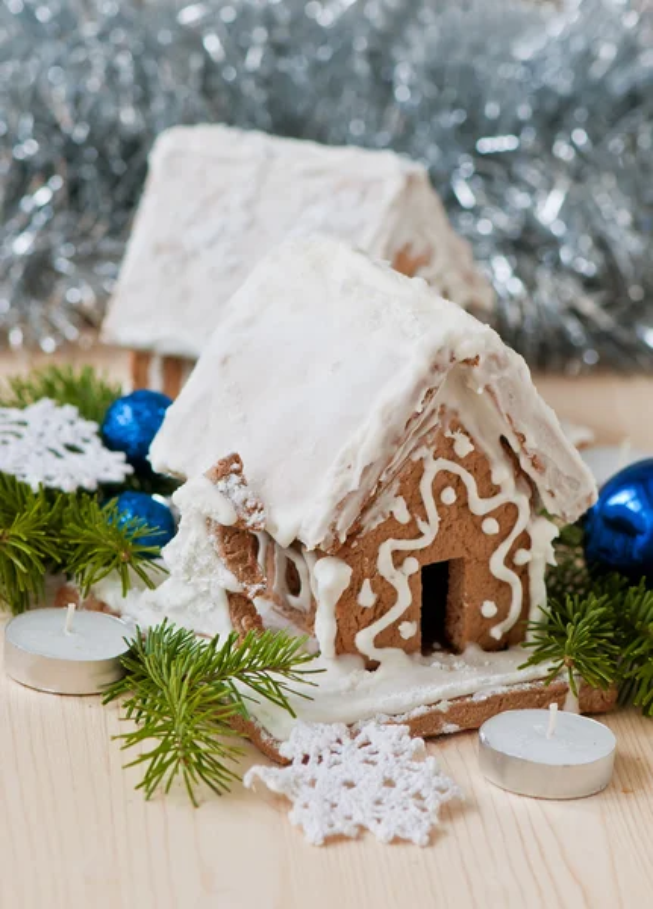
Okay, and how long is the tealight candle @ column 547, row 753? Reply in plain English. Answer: Taking its longest dimension, the tealight candle @ column 547, row 753 measures about 3.9 centimetres.
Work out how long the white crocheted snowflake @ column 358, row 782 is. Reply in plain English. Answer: The longest measurement of the white crocheted snowflake @ column 358, row 782 is around 6.0 centimetres.
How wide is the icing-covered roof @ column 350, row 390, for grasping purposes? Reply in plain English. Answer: To grasp the icing-covered roof @ column 350, row 390, the gripper must open about 11.0 centimetres.
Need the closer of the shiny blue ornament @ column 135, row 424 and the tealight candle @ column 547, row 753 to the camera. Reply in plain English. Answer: Measured from the camera, the closer of the shiny blue ornament @ column 135, row 424 and the tealight candle @ column 547, row 753 is the tealight candle.
